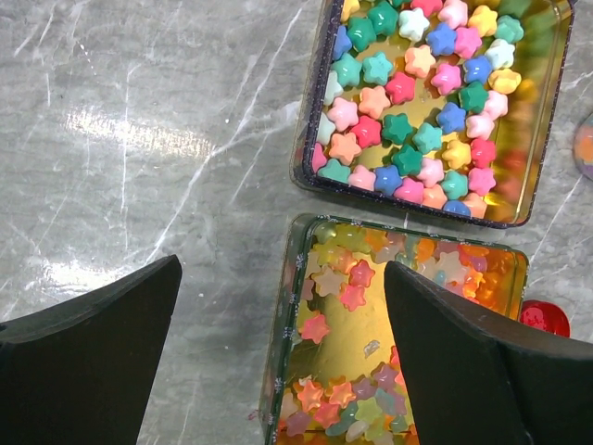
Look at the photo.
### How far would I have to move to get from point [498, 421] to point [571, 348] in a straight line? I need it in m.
0.019

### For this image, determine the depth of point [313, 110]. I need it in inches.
8.8

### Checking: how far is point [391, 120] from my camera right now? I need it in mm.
265

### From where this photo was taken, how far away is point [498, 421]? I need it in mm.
68

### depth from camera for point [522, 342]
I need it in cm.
6.9

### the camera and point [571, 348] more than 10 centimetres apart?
No

